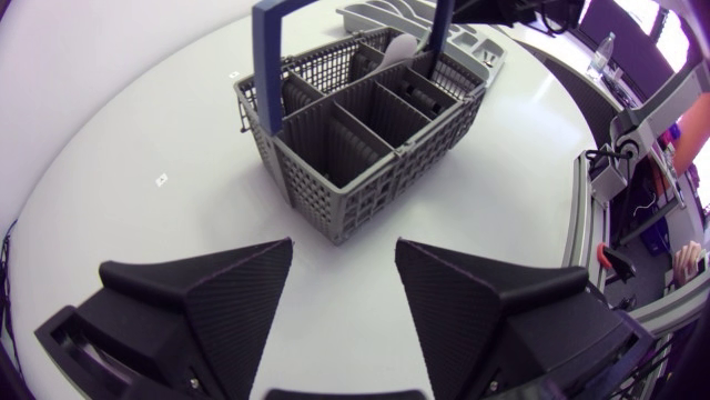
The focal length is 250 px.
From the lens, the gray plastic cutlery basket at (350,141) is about 23.0 centimeters away.
